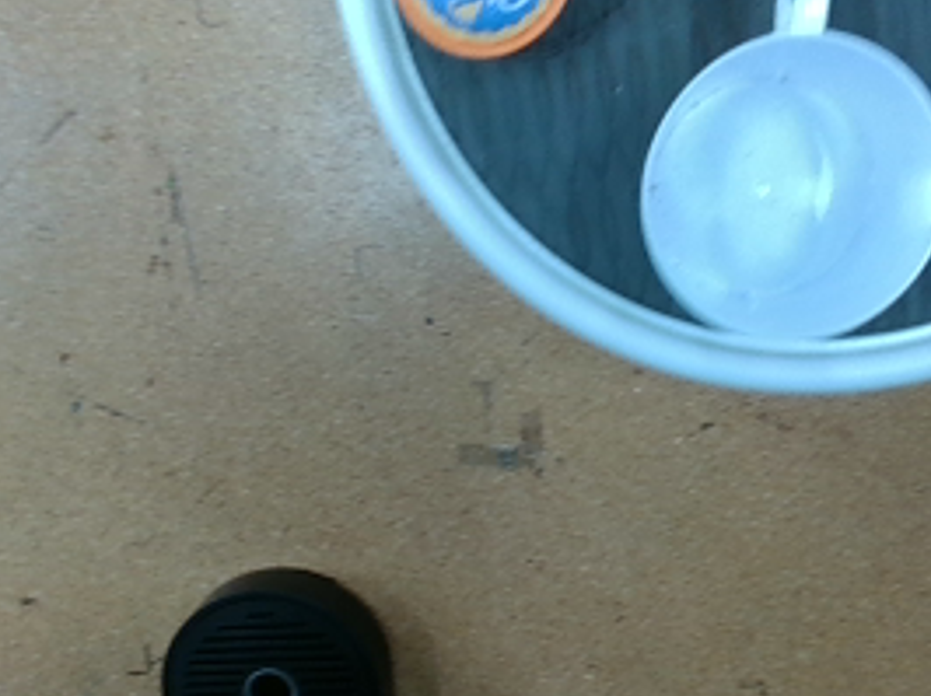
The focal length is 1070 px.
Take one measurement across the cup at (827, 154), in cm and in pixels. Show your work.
True span ≈ 7.5 cm
Opposite edges: (685, 307), (909, 67)
Span in the image = sqrt((909 - 685)^2 + (307 - 67)^2) = 328 px
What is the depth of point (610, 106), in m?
0.338
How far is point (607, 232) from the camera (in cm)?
34.7
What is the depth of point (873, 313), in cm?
26.2
